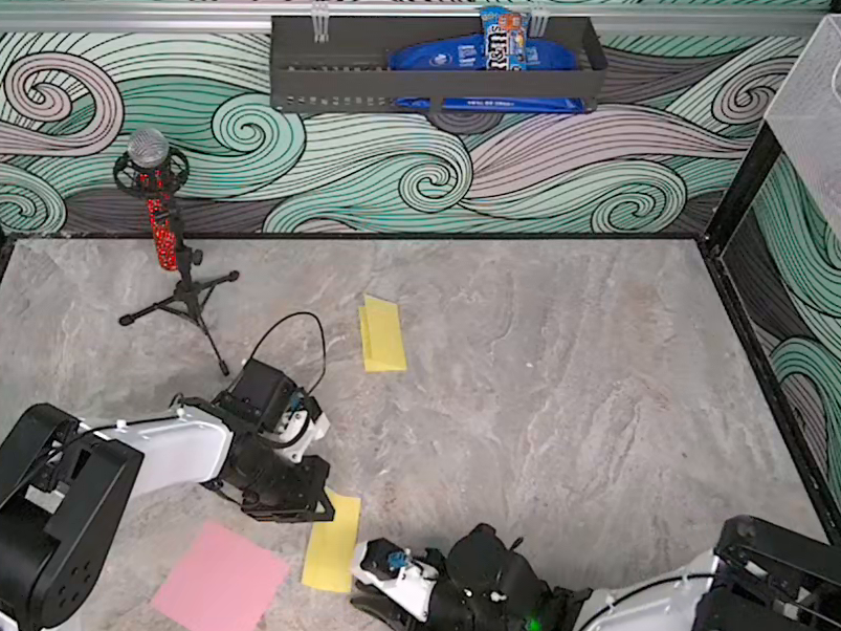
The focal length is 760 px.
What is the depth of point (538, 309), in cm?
114.5
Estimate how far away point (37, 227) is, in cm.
126.3
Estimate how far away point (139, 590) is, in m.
0.876
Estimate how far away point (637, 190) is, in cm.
121.6
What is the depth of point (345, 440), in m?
0.999
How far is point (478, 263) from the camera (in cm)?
120.6
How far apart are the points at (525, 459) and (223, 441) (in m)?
0.460
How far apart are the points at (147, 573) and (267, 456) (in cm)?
21.7
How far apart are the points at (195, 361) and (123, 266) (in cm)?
22.3
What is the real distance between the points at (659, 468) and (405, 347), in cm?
36.4
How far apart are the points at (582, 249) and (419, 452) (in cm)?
47.0
